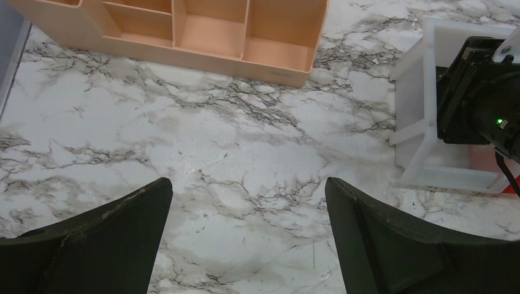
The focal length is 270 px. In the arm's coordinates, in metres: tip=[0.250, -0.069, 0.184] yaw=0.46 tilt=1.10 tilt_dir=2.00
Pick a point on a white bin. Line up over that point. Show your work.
White bin: pixel (466, 171)
Where the gripper would land: (246, 199)
Gap right in the image ~ 0.243 m
Gap up in the image ~ 0.027 m
Image right, in the arm's axes = (cos(yaw), sin(yaw)) = (cos(0.46), sin(0.46)) = (0.896, 0.444)
Image up, in the arm's axes = (-sin(yaw), cos(yaw)) = (-0.444, 0.896)
Move = gap right * image right + gap up * image up = 0.243 * (0.896, 0.444) + 0.027 * (-0.444, 0.896) = (0.206, 0.132) m
Goal = tip + move = (0.250, -0.069) + (0.206, 0.132) = (0.456, 0.063) m
Length of the move = sqrt(0.206**2 + 0.132**2) = 0.245 m
Already lined up (within 0.02 m)? 0.245 >= 0.02, so no
